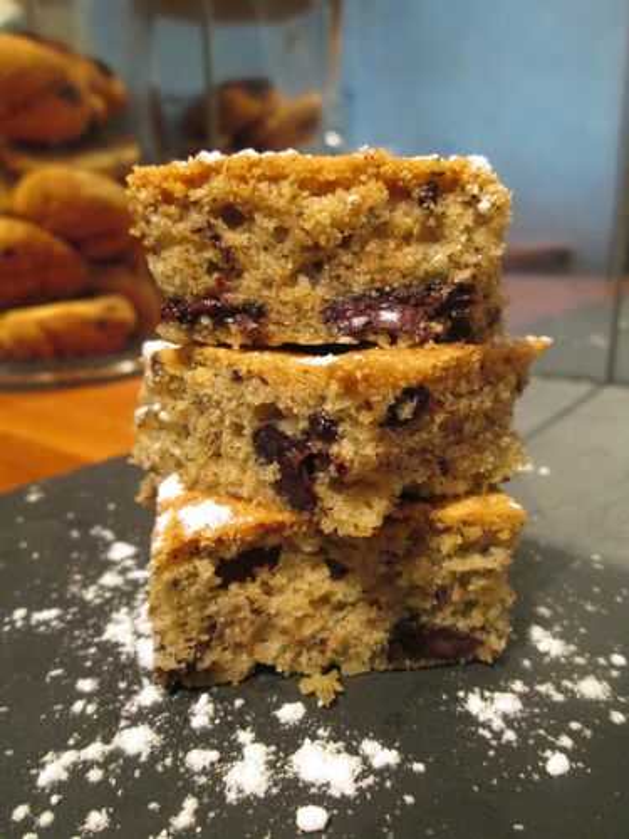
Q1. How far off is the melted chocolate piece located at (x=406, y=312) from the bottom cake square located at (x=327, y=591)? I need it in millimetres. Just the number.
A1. 44

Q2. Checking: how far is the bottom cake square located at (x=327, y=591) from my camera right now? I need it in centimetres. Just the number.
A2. 18.5

